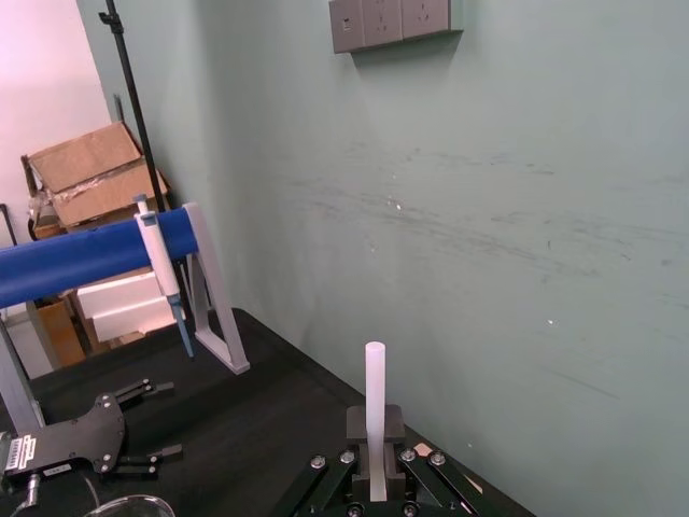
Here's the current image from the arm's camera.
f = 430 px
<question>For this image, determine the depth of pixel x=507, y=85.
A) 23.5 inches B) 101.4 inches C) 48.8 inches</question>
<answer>A</answer>
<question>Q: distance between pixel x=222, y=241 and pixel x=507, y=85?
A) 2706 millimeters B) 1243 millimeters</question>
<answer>B</answer>
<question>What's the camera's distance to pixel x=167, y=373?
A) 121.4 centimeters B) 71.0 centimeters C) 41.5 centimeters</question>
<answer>B</answer>
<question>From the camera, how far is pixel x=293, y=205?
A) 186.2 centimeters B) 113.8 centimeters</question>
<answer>B</answer>
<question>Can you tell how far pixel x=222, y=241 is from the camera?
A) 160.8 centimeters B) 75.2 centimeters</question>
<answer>A</answer>
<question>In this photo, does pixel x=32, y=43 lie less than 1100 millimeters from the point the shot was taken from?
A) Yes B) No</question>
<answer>B</answer>
